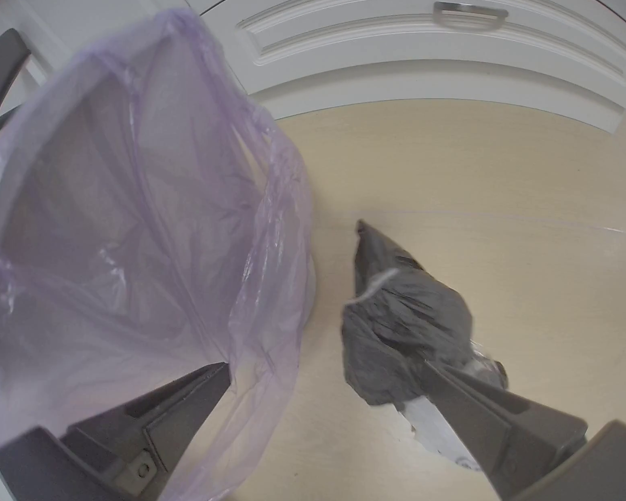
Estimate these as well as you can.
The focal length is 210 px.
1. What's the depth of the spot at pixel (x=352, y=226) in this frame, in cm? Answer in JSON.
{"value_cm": 25.7}
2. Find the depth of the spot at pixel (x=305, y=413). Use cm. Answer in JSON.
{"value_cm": 18.8}
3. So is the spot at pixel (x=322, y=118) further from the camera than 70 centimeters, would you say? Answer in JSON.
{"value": false}
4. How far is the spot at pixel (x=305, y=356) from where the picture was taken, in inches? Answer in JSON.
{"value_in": 8.4}
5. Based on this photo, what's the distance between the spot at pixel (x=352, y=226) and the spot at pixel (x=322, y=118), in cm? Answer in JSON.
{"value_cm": 25.3}
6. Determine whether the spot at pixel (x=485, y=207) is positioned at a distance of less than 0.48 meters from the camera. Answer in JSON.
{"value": true}
